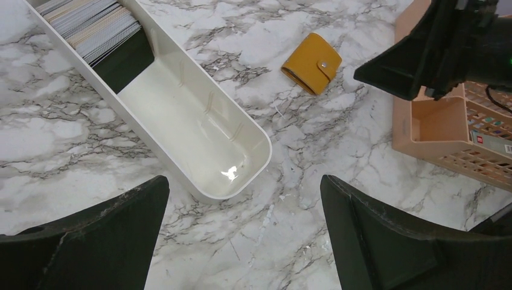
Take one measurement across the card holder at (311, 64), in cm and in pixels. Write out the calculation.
True size ≈ 8.0 cm
Edge pixels: (296, 49), (331, 79)
Size in the image = sqrt((331 - 296)^2 + (79 - 49)^2) = 46 px
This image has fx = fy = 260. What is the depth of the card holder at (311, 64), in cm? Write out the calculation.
Distance = focal length * true size / size in the image = 260 * 8.0 / 46 = 45.2 cm
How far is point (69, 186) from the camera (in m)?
0.304
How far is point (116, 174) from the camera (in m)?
0.322
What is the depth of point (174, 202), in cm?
33.1
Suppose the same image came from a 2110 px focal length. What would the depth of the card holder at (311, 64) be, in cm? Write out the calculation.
Distance = focal length * true size / size in the image = 2110 * 8.0 / 46 = 367.0 cm
